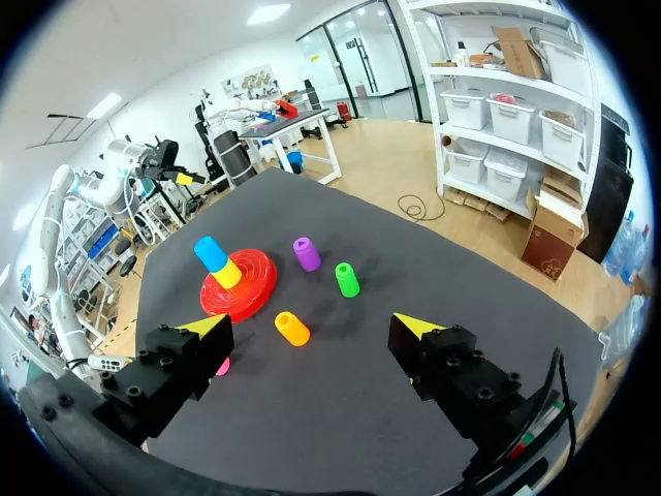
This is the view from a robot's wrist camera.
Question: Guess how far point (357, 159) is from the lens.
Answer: Roughly 229 cm from the viewpoint.

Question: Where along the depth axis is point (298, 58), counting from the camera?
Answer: Approximately 299 cm.

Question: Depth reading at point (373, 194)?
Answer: I'd say 172 cm.

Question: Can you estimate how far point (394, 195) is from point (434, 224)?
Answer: Roughly 45 cm in a straight line.

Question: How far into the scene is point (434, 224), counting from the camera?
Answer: I'd say 128 cm.

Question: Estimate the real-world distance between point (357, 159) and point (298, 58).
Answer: Straight line: 270 cm.

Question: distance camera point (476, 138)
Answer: Roughly 95 cm from the viewpoint.

